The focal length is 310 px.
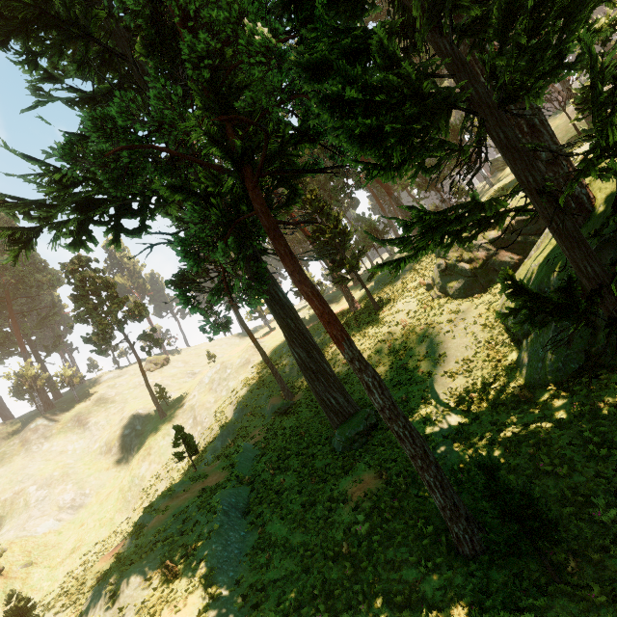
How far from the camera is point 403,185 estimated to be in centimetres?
4778

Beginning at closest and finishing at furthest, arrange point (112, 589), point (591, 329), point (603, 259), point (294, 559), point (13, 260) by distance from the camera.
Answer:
1. point (603, 259)
2. point (591, 329)
3. point (294, 559)
4. point (112, 589)
5. point (13, 260)

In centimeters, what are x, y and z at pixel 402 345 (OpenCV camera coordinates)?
(699, 276, 2295)

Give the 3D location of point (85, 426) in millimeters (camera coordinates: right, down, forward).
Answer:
(-34250, 18124, 47344)

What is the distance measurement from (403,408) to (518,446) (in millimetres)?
6180

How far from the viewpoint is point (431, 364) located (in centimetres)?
1880

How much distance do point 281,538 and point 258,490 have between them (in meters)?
4.08

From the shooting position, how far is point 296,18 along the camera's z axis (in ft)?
30.2

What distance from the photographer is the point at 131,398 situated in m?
52.5

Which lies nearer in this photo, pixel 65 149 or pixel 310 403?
pixel 65 149

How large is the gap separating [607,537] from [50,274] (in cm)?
8474

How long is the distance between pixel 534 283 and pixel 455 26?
10225 mm

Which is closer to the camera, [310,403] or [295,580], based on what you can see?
[295,580]

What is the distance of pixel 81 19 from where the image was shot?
880 inches

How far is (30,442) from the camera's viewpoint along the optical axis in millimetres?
45750

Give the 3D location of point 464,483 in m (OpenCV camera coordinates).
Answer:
(5.94, 6.67, 11.77)

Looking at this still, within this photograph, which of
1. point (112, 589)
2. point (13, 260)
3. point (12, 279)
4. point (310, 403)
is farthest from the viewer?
point (12, 279)

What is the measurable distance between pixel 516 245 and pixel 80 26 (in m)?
29.4

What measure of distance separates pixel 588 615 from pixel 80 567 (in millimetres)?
35675

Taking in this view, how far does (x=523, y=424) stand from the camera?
12203 millimetres

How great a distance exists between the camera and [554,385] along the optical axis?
41.0 ft

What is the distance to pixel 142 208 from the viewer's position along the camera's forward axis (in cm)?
1912

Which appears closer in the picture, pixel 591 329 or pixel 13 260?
pixel 591 329
